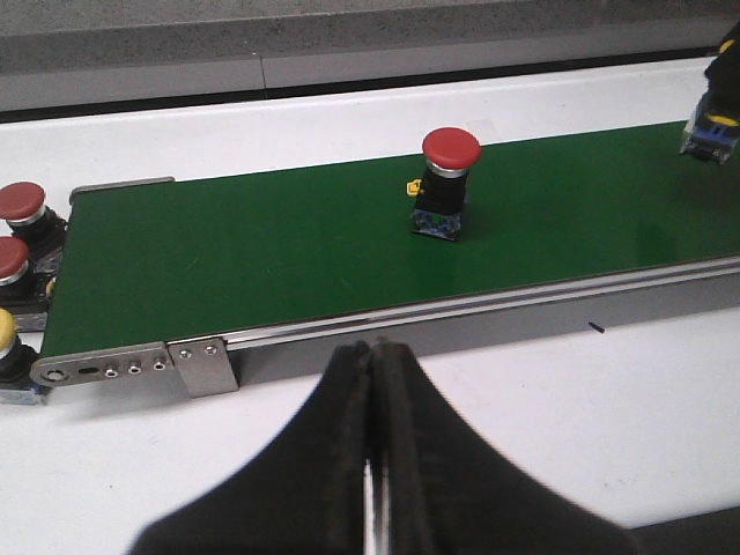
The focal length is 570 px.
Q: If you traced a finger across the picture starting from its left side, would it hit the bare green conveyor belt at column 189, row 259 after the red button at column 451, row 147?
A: no
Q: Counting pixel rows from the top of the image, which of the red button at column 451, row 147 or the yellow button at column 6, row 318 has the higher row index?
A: the yellow button
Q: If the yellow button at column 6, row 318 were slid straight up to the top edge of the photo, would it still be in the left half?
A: yes
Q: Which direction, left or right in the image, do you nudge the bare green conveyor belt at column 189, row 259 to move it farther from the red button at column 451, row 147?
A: left
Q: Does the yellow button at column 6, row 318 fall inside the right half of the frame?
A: no
